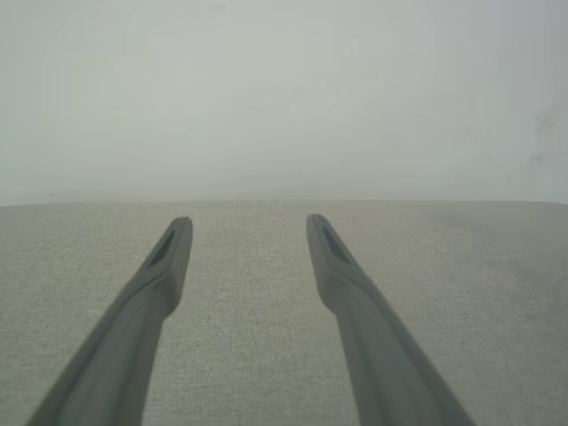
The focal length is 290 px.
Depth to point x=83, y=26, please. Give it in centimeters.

42.5 cm.

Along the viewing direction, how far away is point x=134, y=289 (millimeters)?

71 mm.

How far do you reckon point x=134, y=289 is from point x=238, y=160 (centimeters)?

53.6 cm.

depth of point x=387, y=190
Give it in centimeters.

68.6 cm.

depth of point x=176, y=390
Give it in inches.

7.5 in.

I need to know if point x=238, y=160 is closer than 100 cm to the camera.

Yes.

